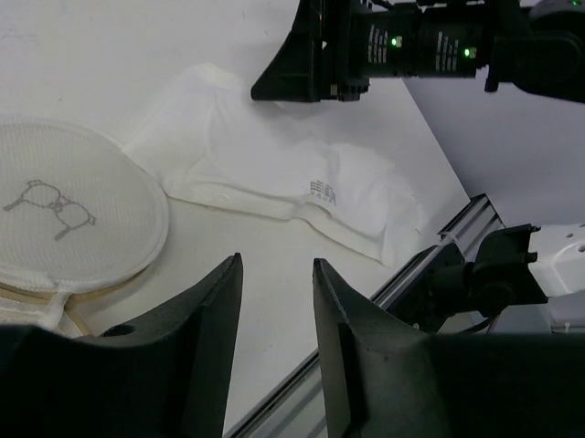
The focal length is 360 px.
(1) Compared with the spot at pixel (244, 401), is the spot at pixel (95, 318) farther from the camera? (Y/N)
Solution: N
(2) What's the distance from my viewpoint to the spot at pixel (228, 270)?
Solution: The spot at pixel (228, 270) has a depth from the camera of 4.9 inches.
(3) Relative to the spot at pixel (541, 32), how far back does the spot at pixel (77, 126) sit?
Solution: Along the optical axis, the spot at pixel (77, 126) is offset behind the spot at pixel (541, 32) by 2.5 inches.
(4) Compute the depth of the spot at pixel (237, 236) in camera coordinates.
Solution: The camera is separated from the spot at pixel (237, 236) by 14.3 inches.
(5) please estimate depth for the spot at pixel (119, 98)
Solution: The spot at pixel (119, 98) has a depth from the camera of 13.3 inches.
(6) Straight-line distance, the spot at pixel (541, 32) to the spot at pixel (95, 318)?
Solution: Going straight from the spot at pixel (541, 32) to the spot at pixel (95, 318) covers 15.1 inches.
